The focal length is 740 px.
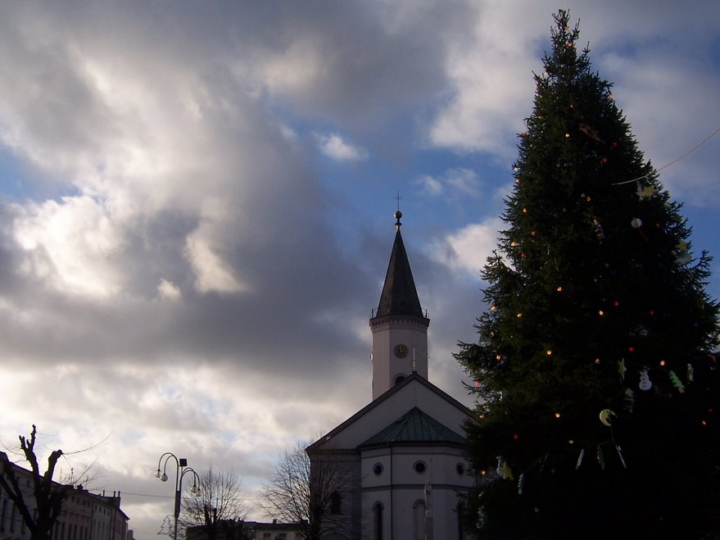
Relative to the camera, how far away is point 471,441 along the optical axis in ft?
64.1

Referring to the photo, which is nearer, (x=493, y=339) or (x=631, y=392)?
(x=631, y=392)

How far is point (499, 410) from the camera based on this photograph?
62.8ft

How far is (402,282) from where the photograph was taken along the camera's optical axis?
6671 cm

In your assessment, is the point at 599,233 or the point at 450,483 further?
the point at 450,483

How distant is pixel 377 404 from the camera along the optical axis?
187ft

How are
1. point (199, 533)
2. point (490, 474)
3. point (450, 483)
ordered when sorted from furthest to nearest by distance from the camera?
point (199, 533) > point (450, 483) > point (490, 474)

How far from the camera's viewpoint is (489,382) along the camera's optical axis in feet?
66.9

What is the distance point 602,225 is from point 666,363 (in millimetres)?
3842

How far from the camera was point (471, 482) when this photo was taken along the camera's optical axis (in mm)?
51615

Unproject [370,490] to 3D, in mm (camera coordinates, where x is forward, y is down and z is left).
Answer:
(51825, 15447, -750)

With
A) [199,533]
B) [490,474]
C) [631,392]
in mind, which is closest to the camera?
[631,392]

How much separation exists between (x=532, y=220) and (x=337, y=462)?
124 feet

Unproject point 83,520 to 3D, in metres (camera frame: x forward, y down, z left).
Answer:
(70.18, 23.89, 26.36)

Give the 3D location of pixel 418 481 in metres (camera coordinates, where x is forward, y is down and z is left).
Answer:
(50.47, 14.42, -4.02)

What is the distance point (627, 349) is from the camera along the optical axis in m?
18.0

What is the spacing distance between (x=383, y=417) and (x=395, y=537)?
9819 millimetres

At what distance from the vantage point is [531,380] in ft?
61.4

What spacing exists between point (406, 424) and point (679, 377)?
37.2 m

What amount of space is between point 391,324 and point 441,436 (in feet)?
46.0

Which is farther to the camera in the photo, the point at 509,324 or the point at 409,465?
the point at 409,465

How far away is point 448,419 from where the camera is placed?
56.6m

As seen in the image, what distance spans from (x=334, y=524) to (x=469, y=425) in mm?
35190
